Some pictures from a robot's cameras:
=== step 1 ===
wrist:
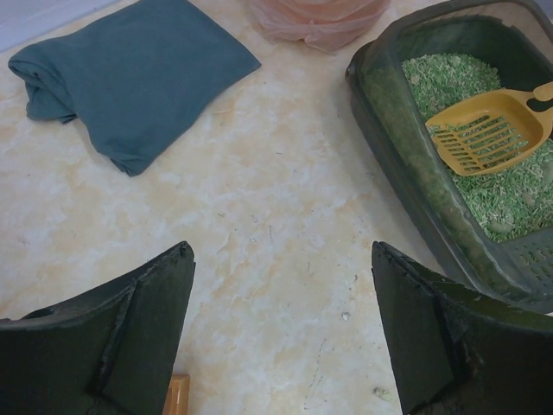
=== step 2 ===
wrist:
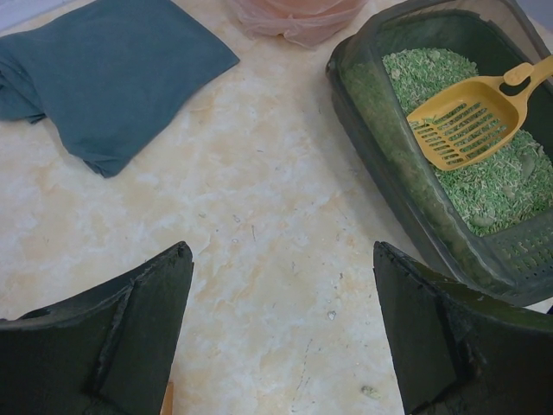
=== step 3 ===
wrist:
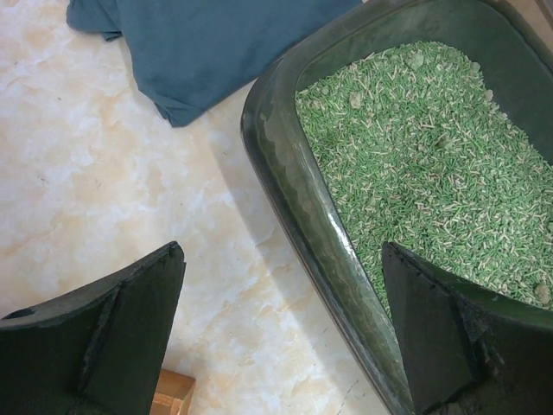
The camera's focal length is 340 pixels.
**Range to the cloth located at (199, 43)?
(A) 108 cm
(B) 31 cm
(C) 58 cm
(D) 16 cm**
B

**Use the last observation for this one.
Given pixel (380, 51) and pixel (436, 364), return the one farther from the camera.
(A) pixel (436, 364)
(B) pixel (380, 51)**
B

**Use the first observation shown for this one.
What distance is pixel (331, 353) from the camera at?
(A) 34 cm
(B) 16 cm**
A

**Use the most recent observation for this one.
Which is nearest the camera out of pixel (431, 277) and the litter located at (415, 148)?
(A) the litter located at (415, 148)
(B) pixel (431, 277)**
B

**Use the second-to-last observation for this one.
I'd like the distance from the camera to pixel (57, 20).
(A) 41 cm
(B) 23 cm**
A

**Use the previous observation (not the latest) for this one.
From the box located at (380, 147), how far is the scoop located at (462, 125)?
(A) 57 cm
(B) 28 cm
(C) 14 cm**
C

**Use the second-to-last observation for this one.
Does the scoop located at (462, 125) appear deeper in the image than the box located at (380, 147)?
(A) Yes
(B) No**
A

